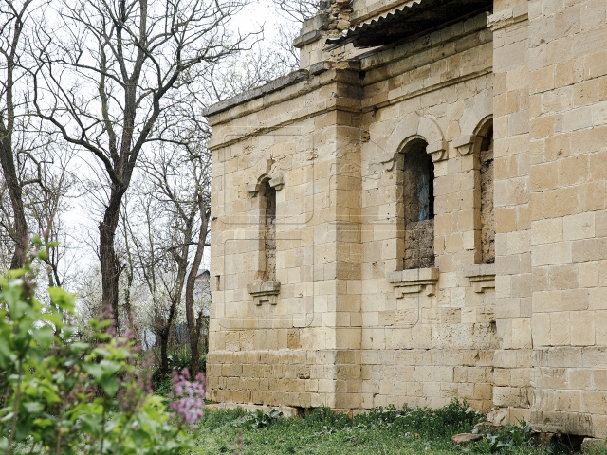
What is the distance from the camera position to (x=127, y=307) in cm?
2448

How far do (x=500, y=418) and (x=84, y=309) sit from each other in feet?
75.5

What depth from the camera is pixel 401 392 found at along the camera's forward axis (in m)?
12.7

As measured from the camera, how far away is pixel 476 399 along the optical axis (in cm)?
1150

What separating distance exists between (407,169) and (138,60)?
11.6 m

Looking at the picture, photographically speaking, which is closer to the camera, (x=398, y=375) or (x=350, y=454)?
(x=350, y=454)

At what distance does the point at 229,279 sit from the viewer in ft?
53.8

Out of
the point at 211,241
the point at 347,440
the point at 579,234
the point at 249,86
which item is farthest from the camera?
the point at 249,86

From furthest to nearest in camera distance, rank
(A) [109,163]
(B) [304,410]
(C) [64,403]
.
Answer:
(A) [109,163] > (B) [304,410] > (C) [64,403]

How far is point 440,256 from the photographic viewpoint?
12.4m

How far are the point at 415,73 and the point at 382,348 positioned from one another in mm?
4217

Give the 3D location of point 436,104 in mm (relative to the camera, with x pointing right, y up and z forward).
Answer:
(1970, 1816, 12766)

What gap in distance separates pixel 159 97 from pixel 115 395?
17.0 meters

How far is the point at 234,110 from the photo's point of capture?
53.8 feet

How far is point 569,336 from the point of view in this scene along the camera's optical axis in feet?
29.4

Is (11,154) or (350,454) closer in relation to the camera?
(350,454)

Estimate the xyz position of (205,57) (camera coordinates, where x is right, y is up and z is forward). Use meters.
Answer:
(-2.35, 4.07, 20.73)

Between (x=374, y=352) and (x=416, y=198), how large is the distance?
2458 mm

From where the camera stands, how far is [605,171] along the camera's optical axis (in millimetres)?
8740

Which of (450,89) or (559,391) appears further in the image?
(450,89)

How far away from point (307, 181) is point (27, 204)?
9202 mm

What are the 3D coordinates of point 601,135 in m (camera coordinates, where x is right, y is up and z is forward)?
(3.05, 0.95, 8.81)

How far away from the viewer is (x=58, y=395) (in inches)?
181
